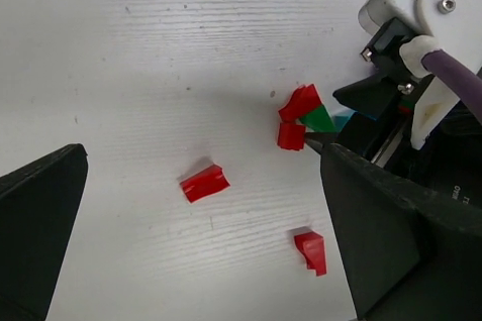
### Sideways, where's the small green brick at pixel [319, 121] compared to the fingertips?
9.1 centimetres right

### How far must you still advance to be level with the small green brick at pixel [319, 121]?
about 11.4 centimetres

